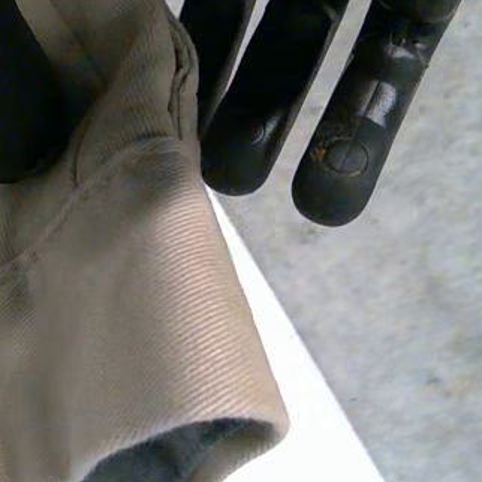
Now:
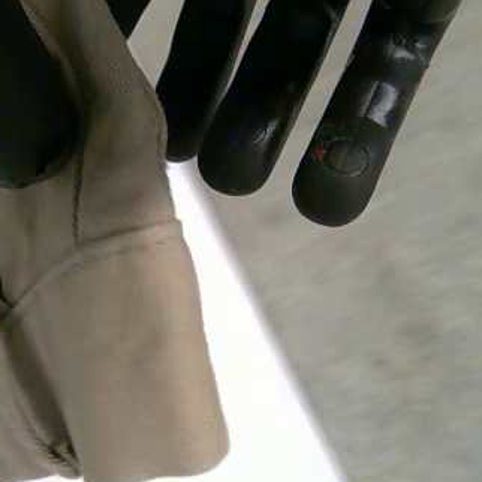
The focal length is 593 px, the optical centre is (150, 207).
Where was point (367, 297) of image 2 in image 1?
[413, 311]
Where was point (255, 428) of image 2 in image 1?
[312, 462]
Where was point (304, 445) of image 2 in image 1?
[359, 474]
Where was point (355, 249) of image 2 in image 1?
[397, 261]
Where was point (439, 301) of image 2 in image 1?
out of view
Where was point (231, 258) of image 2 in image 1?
[263, 278]
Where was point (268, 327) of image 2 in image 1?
[307, 348]
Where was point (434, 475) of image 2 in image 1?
out of view
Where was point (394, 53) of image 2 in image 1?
on the gripper
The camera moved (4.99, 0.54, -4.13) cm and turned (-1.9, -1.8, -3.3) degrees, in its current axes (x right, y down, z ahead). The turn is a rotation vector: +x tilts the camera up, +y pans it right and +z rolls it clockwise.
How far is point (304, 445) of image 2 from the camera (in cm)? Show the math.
Match in image 1: (359, 474)
Lens distortion: small
With the camera's turn undone = (359, 474) rotated by (1.9, 1.8, 3.3) degrees = (362, 466)
Disparity in x = 362 - 304 = 58 px
Pixels from centre = 362 - 150 = 212 px
Depth = (focal length * move right - pixels from centre * move ahead) / disparity = (593 * 4.99 - 212 * (-4.13)) / 58 = (2959.07 - (-875.56)) / 58 = 3834.63 / 58 = 66.1 cm
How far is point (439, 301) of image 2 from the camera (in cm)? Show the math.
Match in image 1: out of view, so can't triangulate
Estimated depth ≈ 62.2 cm
